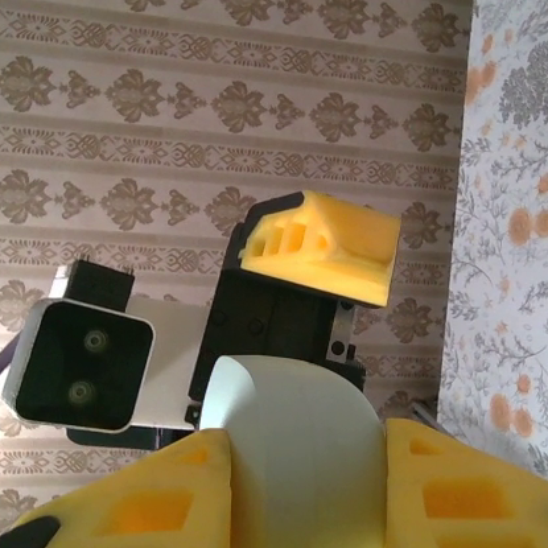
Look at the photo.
Input: How far is the case from where the picture was taken?
Output: 3.0 inches.
